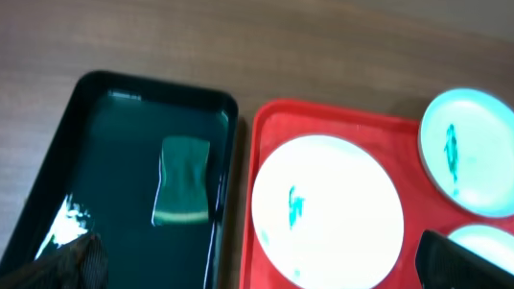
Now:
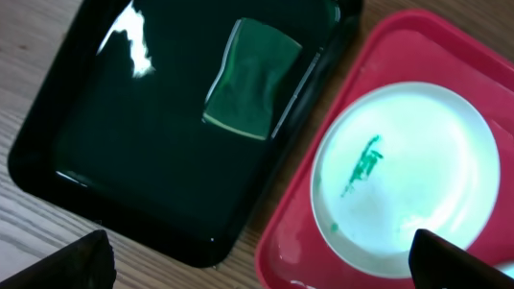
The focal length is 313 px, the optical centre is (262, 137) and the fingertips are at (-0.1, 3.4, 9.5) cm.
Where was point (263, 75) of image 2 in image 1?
[189, 170]
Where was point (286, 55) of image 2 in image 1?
[201, 151]
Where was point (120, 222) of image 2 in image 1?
out of view
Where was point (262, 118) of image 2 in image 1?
[199, 197]
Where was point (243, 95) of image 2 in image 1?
[179, 187]
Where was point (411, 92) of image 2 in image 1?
[298, 145]
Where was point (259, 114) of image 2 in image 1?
[196, 195]
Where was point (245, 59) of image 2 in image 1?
[173, 162]
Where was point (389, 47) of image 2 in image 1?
[271, 127]
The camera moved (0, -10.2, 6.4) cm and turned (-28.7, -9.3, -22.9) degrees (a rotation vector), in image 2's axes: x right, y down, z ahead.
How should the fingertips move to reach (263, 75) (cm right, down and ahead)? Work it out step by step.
Match in image 1: (189, 170)
Lens distortion: small
With the camera's turn undone = (189, 170) rotated by (28.7, 9.3, 22.9) degrees = (262, -13)
Disparity in y = -13 - 75 = -88 px
Pixels from centre = -13 - 137 = -150 px
Depth = (focal length · move down - pixels from centre · move ahead) / disparity = (313 · (-10.2) - (-150) · 6.4) / (-88) = (-3192.6 - (-960)) / (-88) = -2232.6 / (-88) = 25.4 cm
Right of the camera = (x - centre x) · depth / focal length = (263 - 262) · 25.4 / 313 = 0.1 cm
Down from the camera = (y - centre y) · depth / focal length = (75 - 137) · 25.4 / 313 = -5.0 cm
From the fingertips = (right, down, depth) - fingertips = (0.1, -5.0, 25.4) - (-0.1, 3.4, 9.5) = (0.2, -8.4, 15.9) cm
Would the fingertips close on that exact spot? no
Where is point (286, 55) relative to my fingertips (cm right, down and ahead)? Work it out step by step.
Match in image 1: (201, 151)
Lens distortion: small
With the camera's turn undone = (201, 151) rotated by (28.7, 9.3, 22.9) degrees = (281, -29)
Disparity in y = -29 - 55 = -84 px
Pixels from centre = -29 - 137 = -166 px
Depth = (focal length · move down - pixels from centre · move ahead) / disparity = (313 · (-10.2) - (-166) · 6.4) / (-84) = (-3192.6 - (-1062.4)) / (-84) = -2130.2 / (-84) = 25.4 cm
Right of the camera = (x - centre x) · depth / focal length = (286 - 262) · 25.4 / 313 = 1.9 cm
Down from the camera = (y - centre y) · depth / focal length = (55 - 137) · 25.4 / 313 = -6.7 cm
From the fingertips = (right, down, depth) - fingertips = (1.9, -6.7, 25.4) - (-0.1, 3.4, 9.5) = (2.0, -10.1, 15.9) cm
Would the fingertips close on that exact spot? no
